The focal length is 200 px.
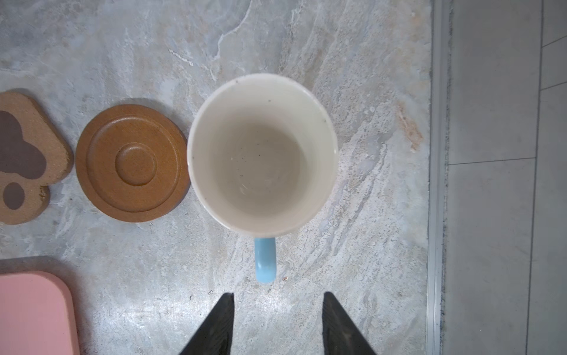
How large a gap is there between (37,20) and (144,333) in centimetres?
31.8

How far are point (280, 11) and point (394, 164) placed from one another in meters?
0.202

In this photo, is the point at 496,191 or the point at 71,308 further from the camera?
the point at 496,191

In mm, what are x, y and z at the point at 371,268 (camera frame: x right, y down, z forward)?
(116, 85, 236)

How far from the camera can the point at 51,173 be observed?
19.9 cm

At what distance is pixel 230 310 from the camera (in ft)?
0.276

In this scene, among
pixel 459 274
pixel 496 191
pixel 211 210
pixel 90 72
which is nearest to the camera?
pixel 211 210

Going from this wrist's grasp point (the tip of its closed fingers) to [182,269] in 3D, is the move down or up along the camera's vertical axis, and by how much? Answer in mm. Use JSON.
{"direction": "down", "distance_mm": 30}

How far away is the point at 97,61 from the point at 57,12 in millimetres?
54

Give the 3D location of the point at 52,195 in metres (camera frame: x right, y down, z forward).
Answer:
(-0.229, 0.003, 0.206)

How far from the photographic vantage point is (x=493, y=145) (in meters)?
0.229

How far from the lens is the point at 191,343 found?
65 millimetres

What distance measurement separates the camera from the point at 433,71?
23.2 cm

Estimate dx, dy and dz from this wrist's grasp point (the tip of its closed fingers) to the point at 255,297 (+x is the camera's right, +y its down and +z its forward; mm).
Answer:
(-19, 63, 134)

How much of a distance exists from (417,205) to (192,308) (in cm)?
28.3

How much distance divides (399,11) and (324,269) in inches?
11.18

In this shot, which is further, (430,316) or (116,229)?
(430,316)

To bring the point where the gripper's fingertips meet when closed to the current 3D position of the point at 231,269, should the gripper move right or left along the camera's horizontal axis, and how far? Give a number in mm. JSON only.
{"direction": "left", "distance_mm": 46}

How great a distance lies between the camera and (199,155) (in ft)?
0.368

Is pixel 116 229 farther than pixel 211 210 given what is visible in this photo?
Yes

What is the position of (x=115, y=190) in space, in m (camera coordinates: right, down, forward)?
(-0.160, -0.001, 0.203)

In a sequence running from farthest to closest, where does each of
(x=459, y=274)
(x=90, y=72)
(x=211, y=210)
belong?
(x=459, y=274) → (x=90, y=72) → (x=211, y=210)

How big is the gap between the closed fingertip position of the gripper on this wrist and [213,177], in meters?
0.073

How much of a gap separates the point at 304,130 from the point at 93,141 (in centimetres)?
20.9

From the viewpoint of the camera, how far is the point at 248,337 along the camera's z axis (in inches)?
9.05

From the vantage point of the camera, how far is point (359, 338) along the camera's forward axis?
0.218 feet

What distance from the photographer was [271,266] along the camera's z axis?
124 millimetres
